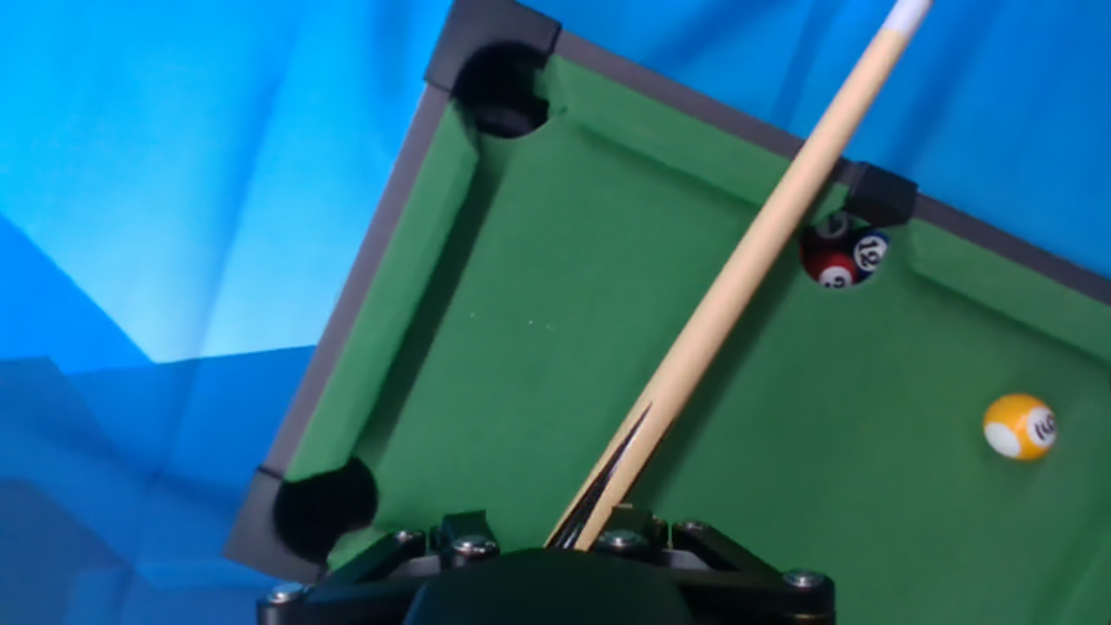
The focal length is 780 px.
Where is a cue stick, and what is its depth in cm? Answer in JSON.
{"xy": [747, 276], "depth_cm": 28.7}
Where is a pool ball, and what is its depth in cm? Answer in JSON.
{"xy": [1019, 426], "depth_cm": 30.4}
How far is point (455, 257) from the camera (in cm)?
31.0
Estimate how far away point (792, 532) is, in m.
0.329
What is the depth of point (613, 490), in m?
0.293
